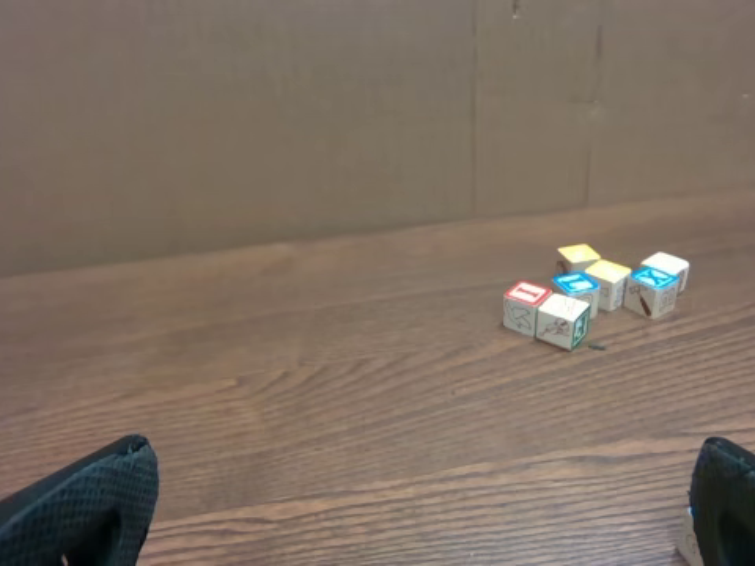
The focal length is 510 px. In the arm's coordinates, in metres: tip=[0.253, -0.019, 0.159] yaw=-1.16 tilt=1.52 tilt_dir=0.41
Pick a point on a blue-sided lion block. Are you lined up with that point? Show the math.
Blue-sided lion block: pixel (578, 285)
Going straight down, the gripper lands: below the image
Gap right in the image ~ 0.124 m
Gap up in the image ~ 0.300 m
Image right, in the arm's axes = (cos(yaw), sin(yaw)) = (cos(-1.16), sin(-1.16)) = (0.399, -0.917)
Image up, in the arm's axes = (-sin(yaw), cos(yaw)) = (0.917, 0.399)
Move = gap right * image right + gap up * image up = 0.124 * (0.399, -0.917) + 0.300 * (0.917, 0.399) = (0.325, 0.006) m
New position = tip + move = (0.253, -0.019) + (0.325, 0.006) = (0.578, -0.013) m
Length of the move = sqrt(0.325**2 + 0.006**2) = 0.325 m
Lined up (within 0.02 m)? 0.325 >= 0.02, so no
